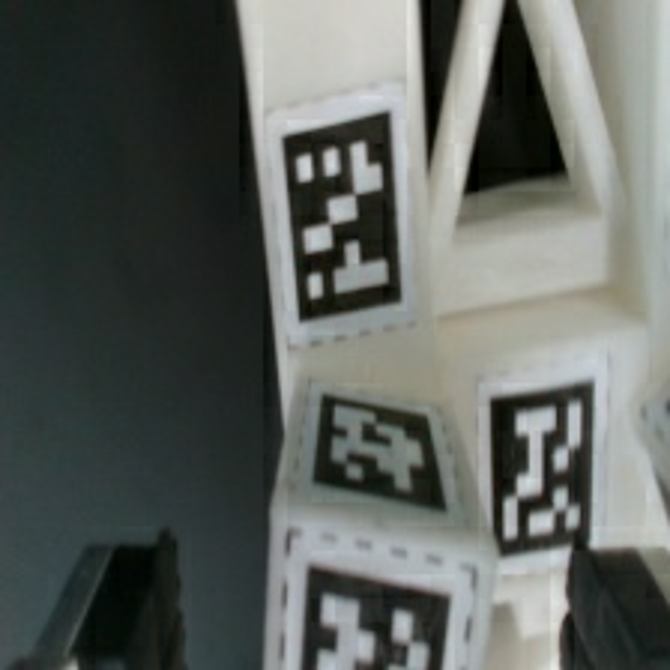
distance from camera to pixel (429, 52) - 17.1 cm
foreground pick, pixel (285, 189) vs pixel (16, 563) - Pixel (285, 189)
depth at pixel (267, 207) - 11.6 cm
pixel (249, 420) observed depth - 20.3 cm
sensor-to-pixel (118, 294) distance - 19.6 cm
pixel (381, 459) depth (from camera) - 10.0 cm
